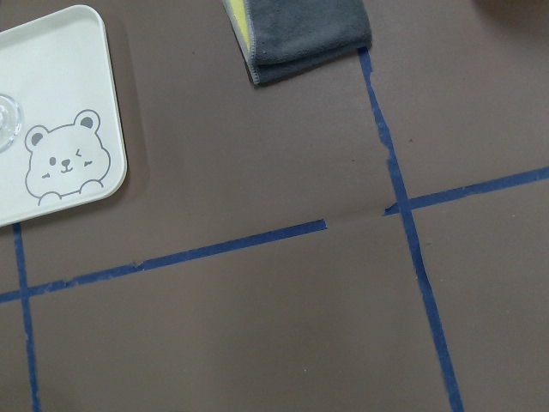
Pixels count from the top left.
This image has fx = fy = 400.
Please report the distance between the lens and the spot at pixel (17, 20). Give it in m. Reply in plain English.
Measured from the camera, the spot at pixel (17, 20) is 0.466 m away.

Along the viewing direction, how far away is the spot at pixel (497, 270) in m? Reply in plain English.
From the lens, the spot at pixel (497, 270) is about 0.337 m away.

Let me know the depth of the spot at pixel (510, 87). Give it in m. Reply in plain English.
The picture puts the spot at pixel (510, 87) at a depth of 0.354 m.

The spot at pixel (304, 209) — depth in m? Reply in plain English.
Seen from the camera, the spot at pixel (304, 209) lies at a depth of 0.374 m.

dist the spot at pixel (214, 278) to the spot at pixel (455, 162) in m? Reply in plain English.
The spot at pixel (214, 278) and the spot at pixel (455, 162) are 0.246 m apart.

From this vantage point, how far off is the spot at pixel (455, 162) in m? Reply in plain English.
The spot at pixel (455, 162) lies at roughly 0.354 m from the camera.

